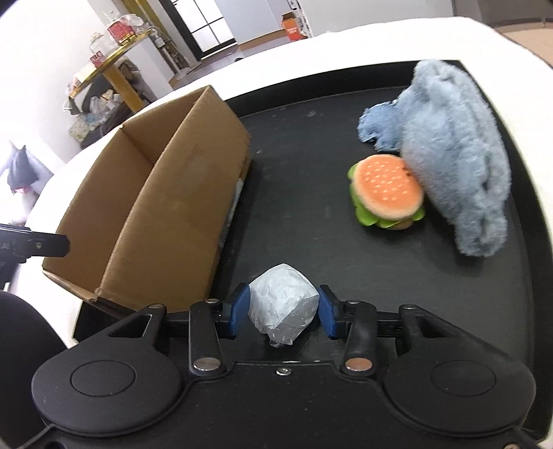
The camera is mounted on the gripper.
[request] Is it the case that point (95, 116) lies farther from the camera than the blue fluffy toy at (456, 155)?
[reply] Yes
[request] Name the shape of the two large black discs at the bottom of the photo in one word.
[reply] Round
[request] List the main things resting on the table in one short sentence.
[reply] There is an open cardboard box, a burger toy, a fluffy blue toy and a crumpled whitish object.
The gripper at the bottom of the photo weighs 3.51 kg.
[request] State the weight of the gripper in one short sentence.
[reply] The gripper weighs 3.51 kg.
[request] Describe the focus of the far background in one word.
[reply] Blurry
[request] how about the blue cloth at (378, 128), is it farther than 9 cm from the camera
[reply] Yes
